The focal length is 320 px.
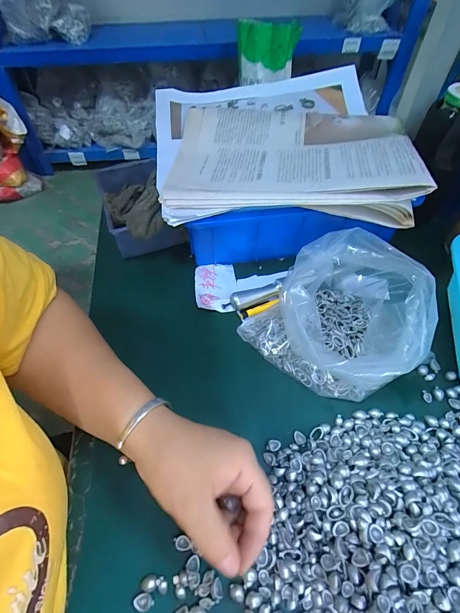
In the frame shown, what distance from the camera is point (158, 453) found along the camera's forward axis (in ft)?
0.708

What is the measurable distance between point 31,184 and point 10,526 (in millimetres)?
2199

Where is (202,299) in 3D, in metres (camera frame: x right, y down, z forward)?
(-0.034, -0.008, 0.394)

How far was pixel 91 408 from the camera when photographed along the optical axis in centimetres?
25.2

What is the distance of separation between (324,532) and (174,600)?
121 millimetres

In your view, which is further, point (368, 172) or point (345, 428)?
point (368, 172)

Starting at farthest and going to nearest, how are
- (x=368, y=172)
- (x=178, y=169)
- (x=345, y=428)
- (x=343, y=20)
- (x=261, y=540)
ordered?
(x=343, y=20) > (x=178, y=169) > (x=368, y=172) > (x=345, y=428) > (x=261, y=540)

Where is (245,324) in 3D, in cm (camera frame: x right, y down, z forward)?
(1.8, 2.1, 37.6)

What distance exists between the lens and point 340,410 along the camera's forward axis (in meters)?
0.317

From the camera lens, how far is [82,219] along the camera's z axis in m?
1.825

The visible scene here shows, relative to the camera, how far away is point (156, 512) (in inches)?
10.50

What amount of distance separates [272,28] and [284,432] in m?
1.419

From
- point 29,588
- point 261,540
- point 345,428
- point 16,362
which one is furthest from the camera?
point 345,428

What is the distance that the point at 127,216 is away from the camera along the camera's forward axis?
41.2 centimetres

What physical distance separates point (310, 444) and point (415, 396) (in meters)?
0.124

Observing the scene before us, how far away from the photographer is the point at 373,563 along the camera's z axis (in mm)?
223

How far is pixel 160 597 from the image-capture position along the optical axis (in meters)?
0.236

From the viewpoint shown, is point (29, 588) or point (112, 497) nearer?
point (29, 588)

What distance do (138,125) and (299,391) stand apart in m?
2.107

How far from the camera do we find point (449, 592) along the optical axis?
0.210 meters

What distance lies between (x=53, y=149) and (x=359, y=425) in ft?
7.799

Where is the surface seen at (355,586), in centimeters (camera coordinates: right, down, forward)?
(8.6, 19.3, 22.3)
